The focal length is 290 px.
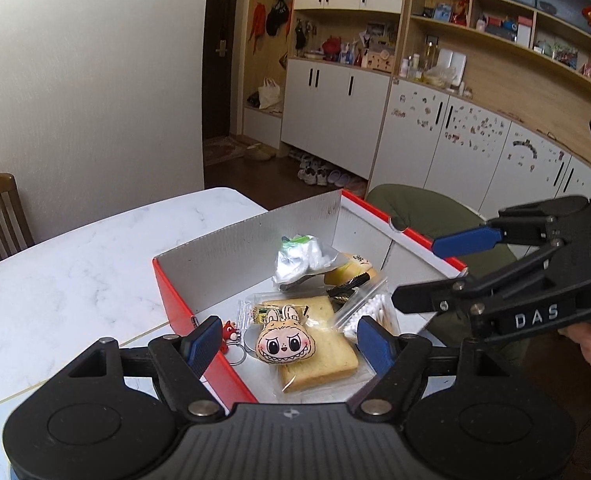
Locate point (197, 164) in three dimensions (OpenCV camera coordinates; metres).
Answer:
(-0.459, -0.358, 1.295)

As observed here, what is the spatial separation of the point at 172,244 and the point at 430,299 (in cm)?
39.9

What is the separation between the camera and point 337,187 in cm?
233.4

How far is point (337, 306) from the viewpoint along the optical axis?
310 mm

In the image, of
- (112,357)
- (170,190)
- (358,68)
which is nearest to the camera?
(112,357)

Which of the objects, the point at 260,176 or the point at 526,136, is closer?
the point at 526,136

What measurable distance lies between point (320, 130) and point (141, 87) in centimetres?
155.3

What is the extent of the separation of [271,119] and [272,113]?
6.3 centimetres

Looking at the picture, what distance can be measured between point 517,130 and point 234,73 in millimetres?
2592

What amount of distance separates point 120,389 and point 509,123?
1.787m

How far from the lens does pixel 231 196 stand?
57.1 centimetres

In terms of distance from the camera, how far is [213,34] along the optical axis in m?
2.279

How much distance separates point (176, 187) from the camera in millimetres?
1273

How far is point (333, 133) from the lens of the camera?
84.01 inches

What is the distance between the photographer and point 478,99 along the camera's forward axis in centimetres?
147.8

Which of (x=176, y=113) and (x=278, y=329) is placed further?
(x=176, y=113)

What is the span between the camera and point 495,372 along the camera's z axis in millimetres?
70

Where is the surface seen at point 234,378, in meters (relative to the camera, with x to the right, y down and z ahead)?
(-0.040, 0.090, 0.174)

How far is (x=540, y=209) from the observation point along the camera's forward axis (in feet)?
0.505

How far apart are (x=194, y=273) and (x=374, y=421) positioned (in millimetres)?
278

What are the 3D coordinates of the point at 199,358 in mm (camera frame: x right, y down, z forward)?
(-37, 45, 102)

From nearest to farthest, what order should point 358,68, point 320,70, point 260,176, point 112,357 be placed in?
point 112,357 → point 358,68 → point 320,70 → point 260,176

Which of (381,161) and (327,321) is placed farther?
(381,161)
